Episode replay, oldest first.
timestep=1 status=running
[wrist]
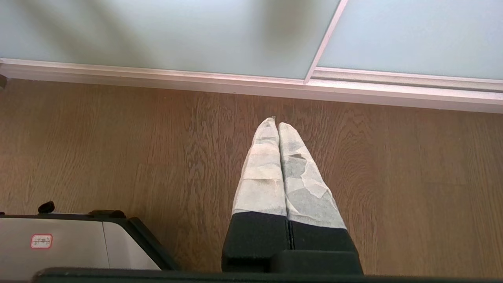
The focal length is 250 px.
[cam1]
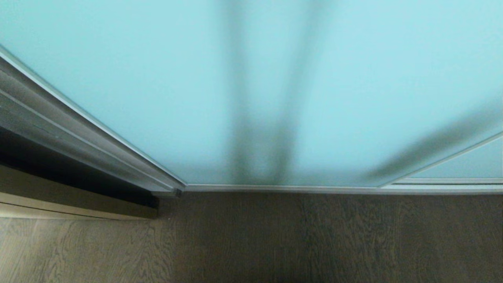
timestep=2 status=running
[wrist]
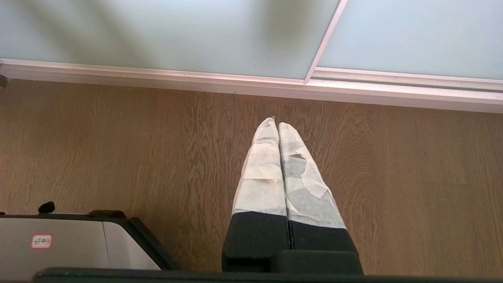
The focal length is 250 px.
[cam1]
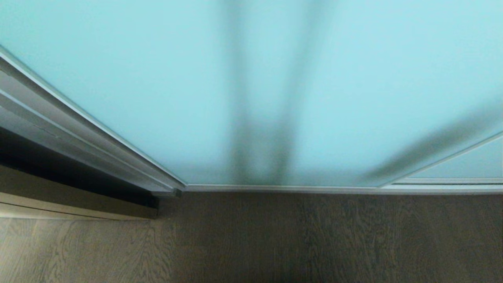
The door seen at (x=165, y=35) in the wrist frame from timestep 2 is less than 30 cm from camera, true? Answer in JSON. {"result": false}
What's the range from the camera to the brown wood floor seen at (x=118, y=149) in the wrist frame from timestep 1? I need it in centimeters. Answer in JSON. {"result_cm": 71.2}
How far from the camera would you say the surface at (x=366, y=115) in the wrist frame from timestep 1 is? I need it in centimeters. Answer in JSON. {"result_cm": 75.5}
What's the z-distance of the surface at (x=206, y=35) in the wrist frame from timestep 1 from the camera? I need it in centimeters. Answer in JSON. {"result_cm": 52.0}
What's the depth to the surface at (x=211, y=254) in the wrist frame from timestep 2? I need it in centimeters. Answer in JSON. {"result_cm": 66.1}
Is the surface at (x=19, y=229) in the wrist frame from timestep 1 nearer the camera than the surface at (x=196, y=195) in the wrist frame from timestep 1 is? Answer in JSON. {"result": true}
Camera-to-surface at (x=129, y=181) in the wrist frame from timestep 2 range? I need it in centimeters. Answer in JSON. {"result_cm": 69.5}
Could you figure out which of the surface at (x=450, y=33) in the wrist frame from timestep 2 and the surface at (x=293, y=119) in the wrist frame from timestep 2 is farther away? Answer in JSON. {"result": "surface at (x=293, y=119) in the wrist frame from timestep 2"}
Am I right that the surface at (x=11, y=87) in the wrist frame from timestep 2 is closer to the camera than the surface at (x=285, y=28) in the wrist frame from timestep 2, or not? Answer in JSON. {"result": false}
